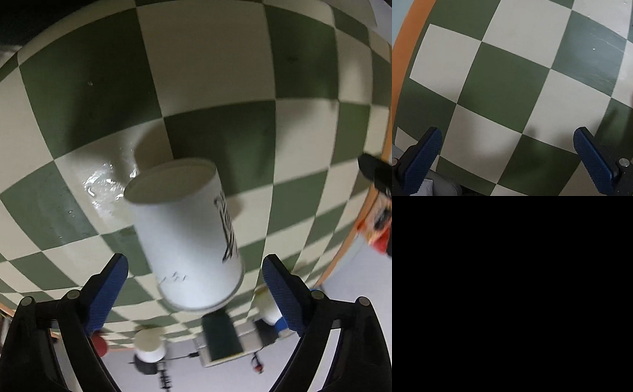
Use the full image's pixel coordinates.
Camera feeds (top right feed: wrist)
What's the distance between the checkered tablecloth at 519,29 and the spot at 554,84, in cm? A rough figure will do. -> Approximately 7cm.
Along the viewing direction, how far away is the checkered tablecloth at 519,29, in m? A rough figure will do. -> Estimated at 0.17m.
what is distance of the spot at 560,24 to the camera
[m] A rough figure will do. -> That's 0.16m.
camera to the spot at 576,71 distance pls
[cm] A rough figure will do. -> It's about 17cm away.
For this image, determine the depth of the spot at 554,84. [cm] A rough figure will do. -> Approximately 17cm.
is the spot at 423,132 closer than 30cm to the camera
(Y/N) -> Y
